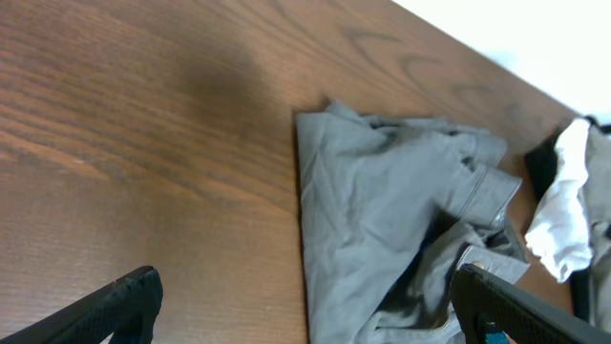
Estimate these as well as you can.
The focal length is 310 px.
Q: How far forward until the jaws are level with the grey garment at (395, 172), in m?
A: around 0.219 metres
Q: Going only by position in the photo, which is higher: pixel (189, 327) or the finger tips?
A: the finger tips
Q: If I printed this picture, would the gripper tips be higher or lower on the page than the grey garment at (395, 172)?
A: lower
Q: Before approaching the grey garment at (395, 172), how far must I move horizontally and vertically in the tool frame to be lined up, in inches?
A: 3.6 inches to the right, then 2.7 inches down
